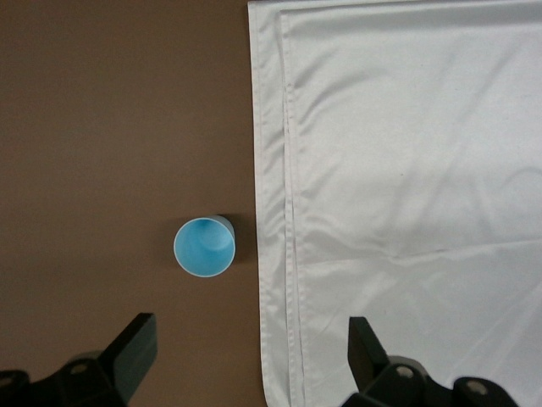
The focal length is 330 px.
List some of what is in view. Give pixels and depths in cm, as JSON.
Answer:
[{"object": "cup", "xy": [205, 247], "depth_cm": 49.0}]

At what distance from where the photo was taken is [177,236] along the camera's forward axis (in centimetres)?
41.5

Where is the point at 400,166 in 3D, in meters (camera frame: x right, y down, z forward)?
(0.184, -0.059, 0.477)

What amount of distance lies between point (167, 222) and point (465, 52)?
1.606 ft

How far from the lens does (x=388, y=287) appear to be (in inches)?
19.74

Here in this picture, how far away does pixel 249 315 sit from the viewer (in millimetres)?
507

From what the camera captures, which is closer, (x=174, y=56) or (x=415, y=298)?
(x=174, y=56)

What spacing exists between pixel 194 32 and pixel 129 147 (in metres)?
0.18

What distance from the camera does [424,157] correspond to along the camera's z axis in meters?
0.47

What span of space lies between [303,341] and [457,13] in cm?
52.2

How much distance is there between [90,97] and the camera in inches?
18.06

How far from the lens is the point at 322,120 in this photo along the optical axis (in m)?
0.47

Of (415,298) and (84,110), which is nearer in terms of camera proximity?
(84,110)

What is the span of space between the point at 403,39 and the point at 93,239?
0.53 metres

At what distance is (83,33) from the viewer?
447 mm

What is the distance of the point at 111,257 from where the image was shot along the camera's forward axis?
49.1 cm

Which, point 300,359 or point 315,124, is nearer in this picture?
point 315,124

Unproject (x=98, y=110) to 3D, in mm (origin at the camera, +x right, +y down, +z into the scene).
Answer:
(-248, -137, 461)
